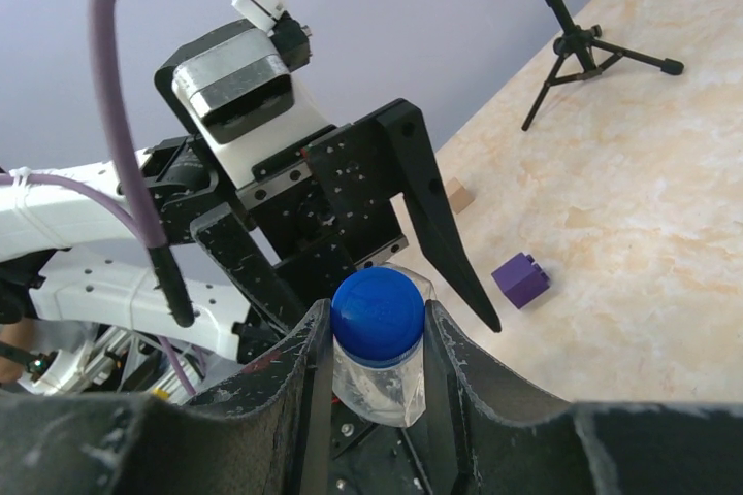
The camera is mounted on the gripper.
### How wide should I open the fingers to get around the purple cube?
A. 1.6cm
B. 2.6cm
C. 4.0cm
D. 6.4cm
C

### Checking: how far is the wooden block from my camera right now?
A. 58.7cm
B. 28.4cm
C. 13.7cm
A

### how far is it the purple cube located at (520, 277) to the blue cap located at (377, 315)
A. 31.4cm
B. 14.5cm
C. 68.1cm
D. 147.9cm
A

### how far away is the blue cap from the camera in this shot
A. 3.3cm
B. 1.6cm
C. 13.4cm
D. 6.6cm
C

